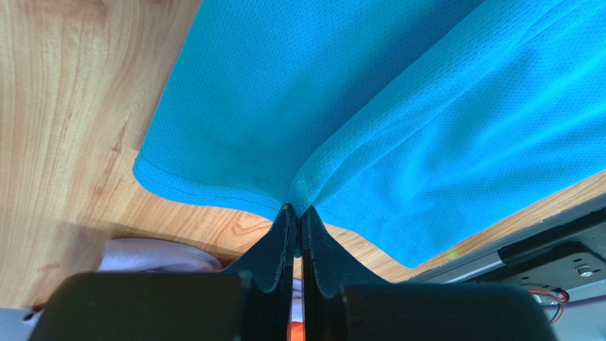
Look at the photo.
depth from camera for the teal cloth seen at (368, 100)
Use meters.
about 0.131 meters
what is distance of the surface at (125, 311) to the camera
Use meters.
about 0.030 meters
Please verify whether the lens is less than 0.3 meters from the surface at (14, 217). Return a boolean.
true
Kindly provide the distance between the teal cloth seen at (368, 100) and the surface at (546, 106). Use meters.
about 0.075 meters
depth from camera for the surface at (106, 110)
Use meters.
about 0.130 meters
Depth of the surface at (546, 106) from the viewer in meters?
about 0.136 meters
